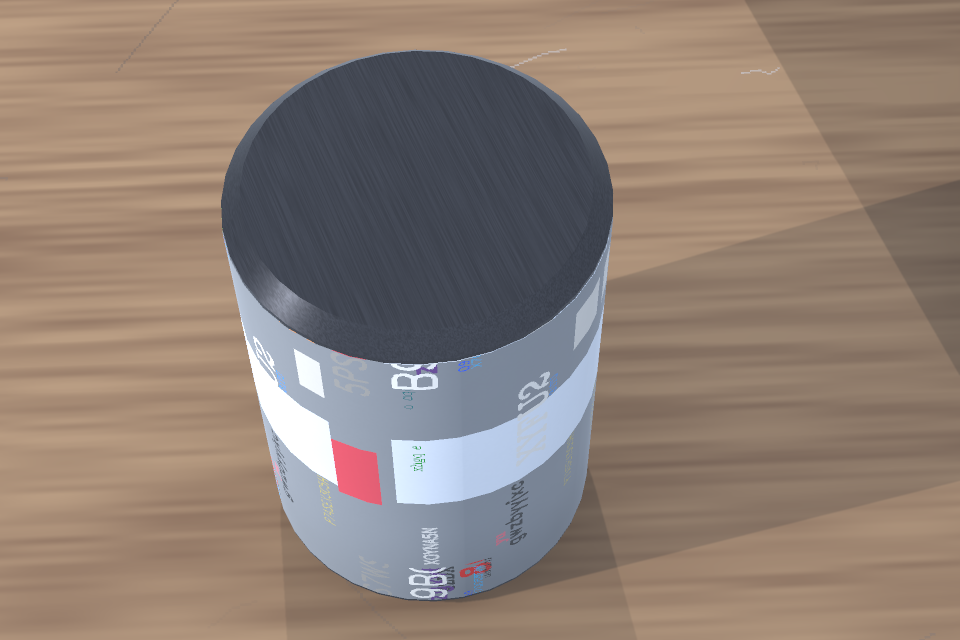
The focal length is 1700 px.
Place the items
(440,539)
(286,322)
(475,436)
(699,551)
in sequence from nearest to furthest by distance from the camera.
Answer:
(286,322)
(475,436)
(440,539)
(699,551)

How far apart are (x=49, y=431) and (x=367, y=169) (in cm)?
13.9

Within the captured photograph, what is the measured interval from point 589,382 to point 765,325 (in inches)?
3.77

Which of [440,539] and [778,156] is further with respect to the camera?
[778,156]

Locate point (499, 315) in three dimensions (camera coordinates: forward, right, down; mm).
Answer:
(302, 3, -1)

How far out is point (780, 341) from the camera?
429mm

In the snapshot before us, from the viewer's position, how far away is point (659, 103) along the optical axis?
0.47 m

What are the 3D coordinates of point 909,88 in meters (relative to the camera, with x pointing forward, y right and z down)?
(0.476, 0.120, -0.065)

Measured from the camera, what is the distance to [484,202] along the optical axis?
316 millimetres

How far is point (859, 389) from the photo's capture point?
16.59 inches

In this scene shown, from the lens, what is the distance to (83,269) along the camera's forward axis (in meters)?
0.44

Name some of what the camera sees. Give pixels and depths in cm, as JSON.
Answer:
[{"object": "can", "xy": [423, 314], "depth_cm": 30.2}]

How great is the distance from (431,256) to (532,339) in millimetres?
24

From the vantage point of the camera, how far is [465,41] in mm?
486

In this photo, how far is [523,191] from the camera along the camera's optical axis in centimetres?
31.7

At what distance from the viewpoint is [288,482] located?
371mm

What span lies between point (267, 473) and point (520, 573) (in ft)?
0.22

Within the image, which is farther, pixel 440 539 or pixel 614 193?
pixel 614 193
